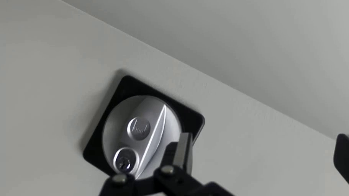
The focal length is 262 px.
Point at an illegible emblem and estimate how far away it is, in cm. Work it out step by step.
Position in the image: (139, 128)
Edges: (140, 117), (140, 140)
Span in pixels = 140 − 117 = 23 px
Physical span ≈ 2.0 cm
Distance from the camera = focal length × physical span ÷ span in pixels = 262 × 2.0 ÷ 23 = 22.8 cm
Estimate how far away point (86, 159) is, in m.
0.245
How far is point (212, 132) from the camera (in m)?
0.226
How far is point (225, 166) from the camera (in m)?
0.223
